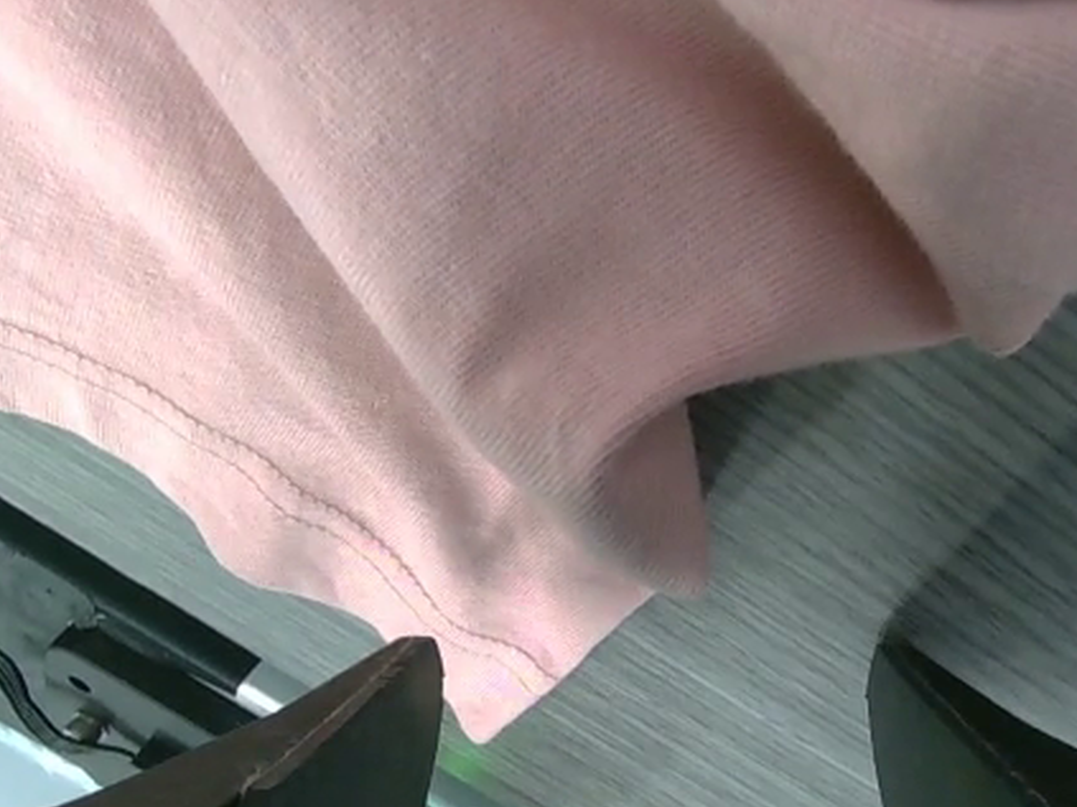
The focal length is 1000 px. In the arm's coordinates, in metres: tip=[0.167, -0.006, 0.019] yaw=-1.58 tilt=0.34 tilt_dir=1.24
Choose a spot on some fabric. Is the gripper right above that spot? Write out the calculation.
Fabric: pixel (373, 232)
Where the gripper would land: (676, 604)
Offset right in the picture ≈ -0.020 m
Offset up in the picture ≈ 0.075 m
Picture right, in the arm's axes = (cos(yaw), sin(yaw)) = (cos(-1.58), sin(-1.58)) = (-0.009, -1.000)
Picture up, in the arm's axes = (-sin(yaw), cos(yaw)) = (1.000, -0.009)
Move = offset right · picture right + offset up · picture up = -0.020 · (-0.009, -1.000) + 0.075 · (1.000, -0.009) = (0.075, 0.019) m
Goal = tip + move = (0.167, -0.006) + (0.075, 0.019) = (0.242, 0.013) m
Distance to move = √(0.075² + 0.019²) = 0.077 m
Lined up (within 0.02 m)? 0.077 ≥ 0.02, so no
